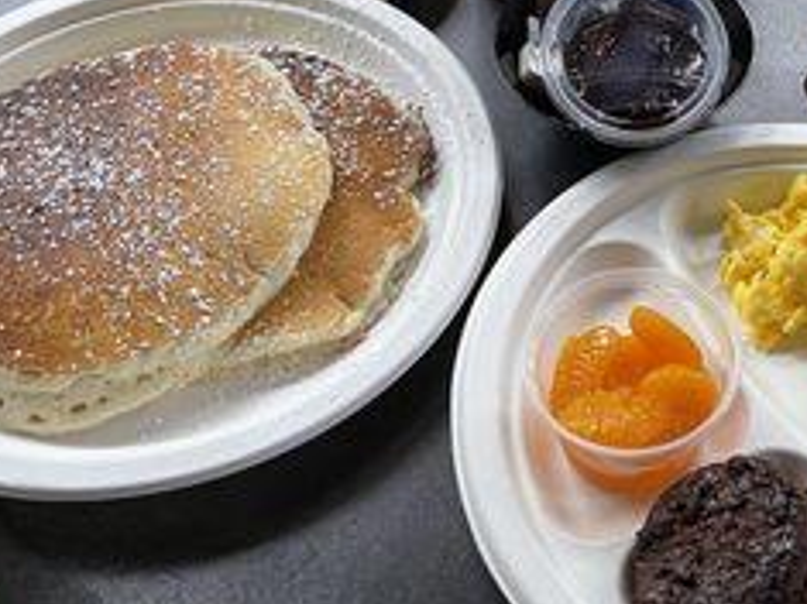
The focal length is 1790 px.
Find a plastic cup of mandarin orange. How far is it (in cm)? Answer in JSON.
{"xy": [616, 314], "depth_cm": 60.3}
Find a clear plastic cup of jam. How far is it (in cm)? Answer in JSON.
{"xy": [633, 56], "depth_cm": 63.8}
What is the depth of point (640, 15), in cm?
64.8
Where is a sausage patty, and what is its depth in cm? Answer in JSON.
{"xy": [722, 561], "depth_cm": 51.5}
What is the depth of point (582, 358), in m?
0.57
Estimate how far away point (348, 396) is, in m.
0.56
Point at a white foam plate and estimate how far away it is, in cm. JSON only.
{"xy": [187, 413], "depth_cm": 56.7}
